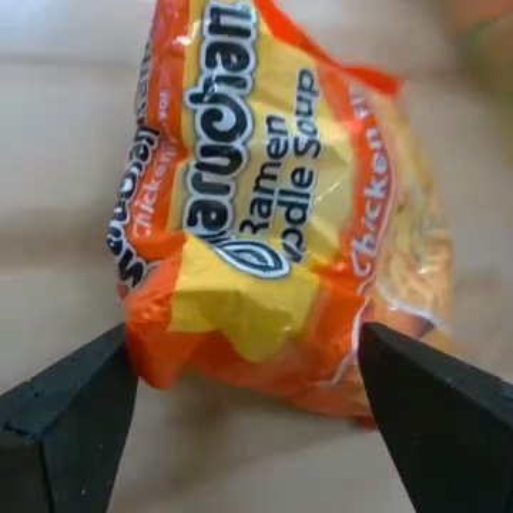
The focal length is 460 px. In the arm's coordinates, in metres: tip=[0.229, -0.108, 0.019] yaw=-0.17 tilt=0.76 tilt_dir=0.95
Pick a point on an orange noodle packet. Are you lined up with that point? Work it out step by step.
Orange noodle packet: at (280, 240)
Going straight down, the gripper lands at: (251, 341)
Error right in the image ≈ 0.000 m
Error up in the image ≈ 0.021 m
Image right, in the arm's axes = (cos(yaw), sin(yaw)) = (cos(-0.17), sin(-0.17)) = (0.986, -0.169)
Image up, in the arm's axes = (-sin(yaw), cos(yaw)) = (0.169, 0.986)
Move = error right × image right + error up × image up = 0.000 × (0.986, -0.169) + 0.021 × (0.169, 0.986) = (0.004, 0.021) m
Goal = tip + move = (0.229, -0.108) + (0.004, 0.021) = (0.233, -0.087) m
Distance to move = √(0.004² + 0.021²) = 0.021 m
Lined up (within 0.02 m)? 0.021 ≥ 0.02, so no
